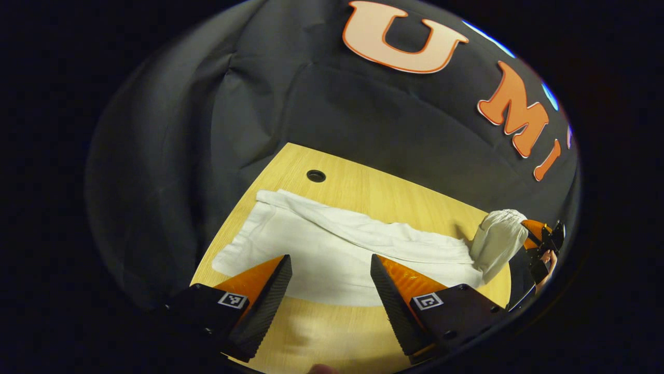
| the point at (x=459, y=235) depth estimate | 0.427 metres |
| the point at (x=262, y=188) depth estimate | 0.395 metres |
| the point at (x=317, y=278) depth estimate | 0.256 metres |
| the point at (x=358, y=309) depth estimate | 0.219 metres |
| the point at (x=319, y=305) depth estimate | 0.216 metres |
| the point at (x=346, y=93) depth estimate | 0.379 metres |
